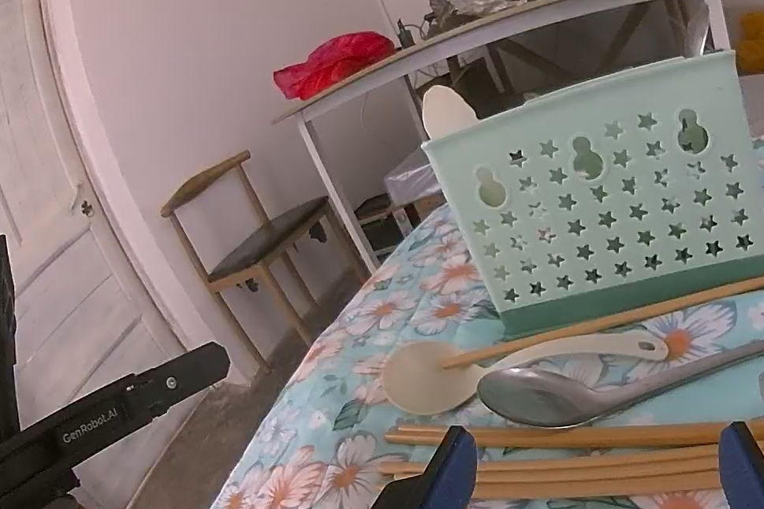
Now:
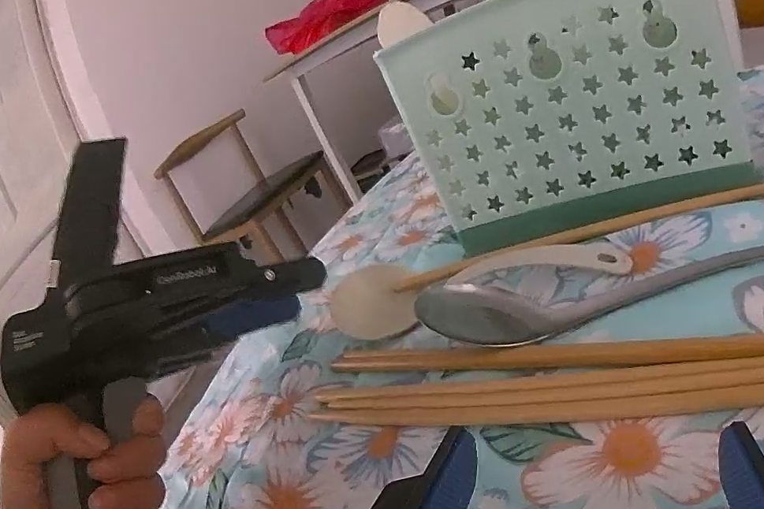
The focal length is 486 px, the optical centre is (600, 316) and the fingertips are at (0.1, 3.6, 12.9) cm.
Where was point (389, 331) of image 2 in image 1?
[442, 407]
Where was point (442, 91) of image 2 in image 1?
[490, 184]
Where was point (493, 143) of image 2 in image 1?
[538, 235]
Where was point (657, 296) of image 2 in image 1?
[693, 382]
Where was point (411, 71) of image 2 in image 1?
[459, 163]
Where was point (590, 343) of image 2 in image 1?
[637, 426]
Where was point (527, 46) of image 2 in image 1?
[571, 148]
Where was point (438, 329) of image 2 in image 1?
[497, 410]
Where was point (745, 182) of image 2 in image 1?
out of view
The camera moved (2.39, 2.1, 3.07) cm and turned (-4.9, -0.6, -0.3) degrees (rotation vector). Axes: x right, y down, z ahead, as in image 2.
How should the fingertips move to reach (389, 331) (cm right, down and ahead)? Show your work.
Match in image 1: (442, 407)
Lens distortion: too large to triangulate
Estimated depth ≈ 24.3 cm
Right of the camera ≈ -11.3 cm
Down from the camera ≈ 0.8 cm
From the fingertips = (right, down, depth) - fingertips = (-11.3, 0.8, 24.3) - (0.1, 3.6, 12.9) = (-11.4, -2.8, 11.4) cm
Is that point where the fingertips would close? no
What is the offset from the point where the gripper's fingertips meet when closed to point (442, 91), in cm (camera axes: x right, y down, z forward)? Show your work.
Match in image 1: (490, 184)
Lens distortion: too large to triangulate
Estimated depth ≈ 22.5 cm
Right of the camera ≈ -8.3 cm
Down from the camera ≈ -11.8 cm
From the fingertips = (right, down, depth) - fingertips = (-8.3, -11.8, 22.5) - (0.1, 3.6, 12.9) = (-8.4, -15.4, 9.6) cm
Is that point where the fingertips would close? no
